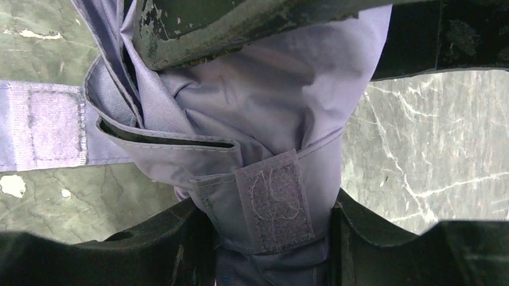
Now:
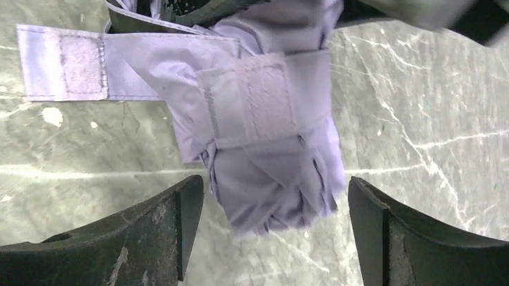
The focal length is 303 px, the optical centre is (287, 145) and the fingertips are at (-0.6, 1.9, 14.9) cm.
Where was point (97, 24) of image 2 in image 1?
[80, 74]
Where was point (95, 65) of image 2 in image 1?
[73, 125]
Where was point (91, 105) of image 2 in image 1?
[64, 170]
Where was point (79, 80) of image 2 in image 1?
[51, 144]
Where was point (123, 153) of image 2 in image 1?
[99, 225]
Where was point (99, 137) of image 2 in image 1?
[71, 207]
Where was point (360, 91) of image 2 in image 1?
[368, 141]
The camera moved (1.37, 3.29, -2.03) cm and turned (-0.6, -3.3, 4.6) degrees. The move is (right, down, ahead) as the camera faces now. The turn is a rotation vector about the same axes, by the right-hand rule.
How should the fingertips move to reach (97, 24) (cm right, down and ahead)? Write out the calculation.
Match in image 1: (80, 74)
Lens distortion: small
Corrected for the turn = (80, 74) rotated by (0.6, 3.3, -4.6) degrees = (99, 89)
Shift in y = 89 - 24 = 65 px
Pixels from centre = 89 - 145 = -56 px
Depth = (focal length * move down - pixels from centre * move ahead) / shift = (303 * 3.29 - (-56) * (-2.03)) / 65 = (996.87 - 113.68) / 65 = 883.19 / 65 = 13.6 cm
Right of the camera = (x - centre x) * depth / focal length = (97 - 287) * 13.6 / 303 = -8.5 cm
Down from the camera = (y - centre y) * depth / focal length = (24 - 145) * 13.6 / 303 = -5.4 cm
From the fingertips = (right, down, depth) - fingertips = (-8.5, -5.4, 13.6) - (-0.6, 1.9, 14.9) = (-7.9, -7.3, -1.3) cm
Would the fingertips close on that exact spot? no
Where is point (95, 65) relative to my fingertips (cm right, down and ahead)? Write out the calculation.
Match in image 1: (73, 125)
Lens distortion: small
Corrected for the turn = (73, 125) rotated by (0.6, 3.3, -4.6) degrees = (97, 139)
Shift in y = 139 - 65 = 74 px
Pixels from centre = 139 - 145 = -6 px
Depth = (focal length * move down - pixels from centre * move ahead) / shift = (303 * 3.29 - (-6) * (-2.03)) / 74 = (996.87 - 12.18) / 74 = 984.69 / 74 = 13.3 cm
Right of the camera = (x - centre x) * depth / focal length = (95 - 287) * 13.3 / 303 = -8.4 cm
Down from the camera = (y - centre y) * depth / focal length = (65 - 145) * 13.3 / 303 = -3.5 cm
From the fingertips = (right, down, depth) - fingertips = (-8.4, -3.5, 13.3) - (-0.6, 1.9, 14.9) = (-7.8, -5.4, -1.6) cm
Would the fingertips close on that exact spot? no
